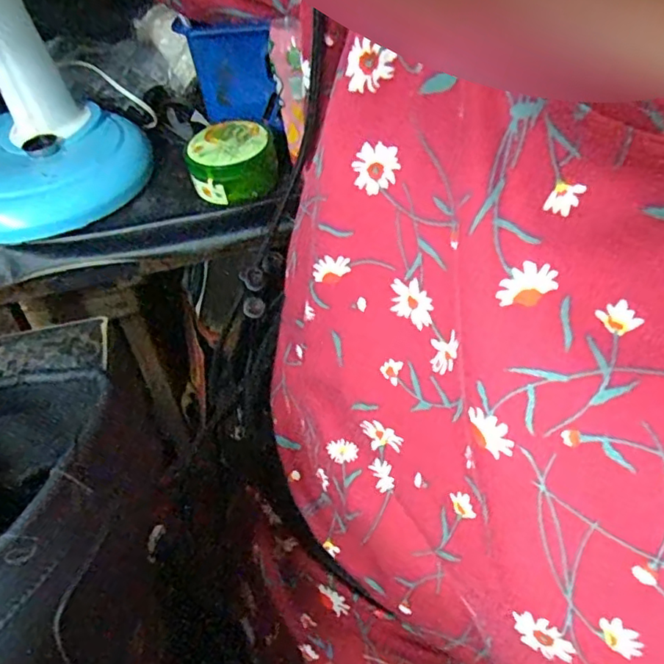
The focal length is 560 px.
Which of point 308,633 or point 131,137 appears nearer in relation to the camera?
point 308,633

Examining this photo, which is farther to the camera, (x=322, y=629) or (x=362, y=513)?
(x=322, y=629)

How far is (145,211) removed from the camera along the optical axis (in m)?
0.68

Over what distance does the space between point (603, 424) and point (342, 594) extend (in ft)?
0.59

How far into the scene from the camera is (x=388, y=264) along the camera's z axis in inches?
8.94

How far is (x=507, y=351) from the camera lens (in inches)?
7.03

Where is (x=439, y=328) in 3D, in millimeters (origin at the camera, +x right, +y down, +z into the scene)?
(41, -1, 213)

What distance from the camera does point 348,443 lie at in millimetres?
268

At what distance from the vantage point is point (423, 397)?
22.6cm

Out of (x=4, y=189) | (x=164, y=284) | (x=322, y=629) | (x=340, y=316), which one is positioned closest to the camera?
(x=340, y=316)

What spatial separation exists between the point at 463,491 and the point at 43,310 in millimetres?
704

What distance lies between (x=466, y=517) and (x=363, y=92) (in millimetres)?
160

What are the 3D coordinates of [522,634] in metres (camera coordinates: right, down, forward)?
(0.066, 0.105, 0.194)

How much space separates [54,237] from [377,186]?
20.91 inches

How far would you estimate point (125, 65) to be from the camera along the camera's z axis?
796 millimetres

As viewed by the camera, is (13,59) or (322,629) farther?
(13,59)

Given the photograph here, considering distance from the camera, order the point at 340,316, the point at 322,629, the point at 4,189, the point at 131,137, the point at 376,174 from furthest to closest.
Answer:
the point at 131,137, the point at 4,189, the point at 322,629, the point at 340,316, the point at 376,174

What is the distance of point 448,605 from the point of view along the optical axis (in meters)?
0.24

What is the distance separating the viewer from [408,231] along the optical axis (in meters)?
0.22

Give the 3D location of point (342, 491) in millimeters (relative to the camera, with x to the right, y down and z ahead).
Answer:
(5, 77, 273)

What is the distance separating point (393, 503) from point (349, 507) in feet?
0.08

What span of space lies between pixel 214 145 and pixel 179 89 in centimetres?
22.5

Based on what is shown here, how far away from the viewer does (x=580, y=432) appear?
0.564ft
